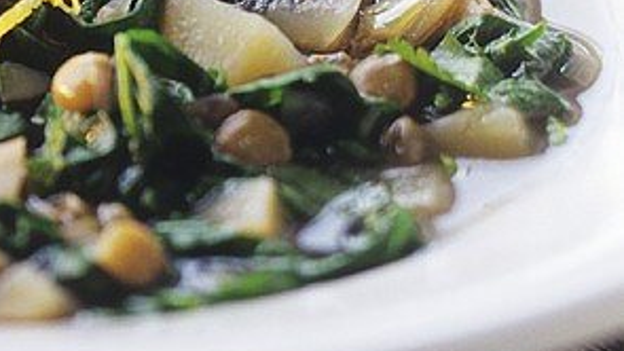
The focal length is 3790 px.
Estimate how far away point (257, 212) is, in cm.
43.3
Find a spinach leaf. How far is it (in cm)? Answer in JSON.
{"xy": [299, 261], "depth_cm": 42.8}
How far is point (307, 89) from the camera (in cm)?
45.1
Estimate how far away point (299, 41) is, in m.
0.47
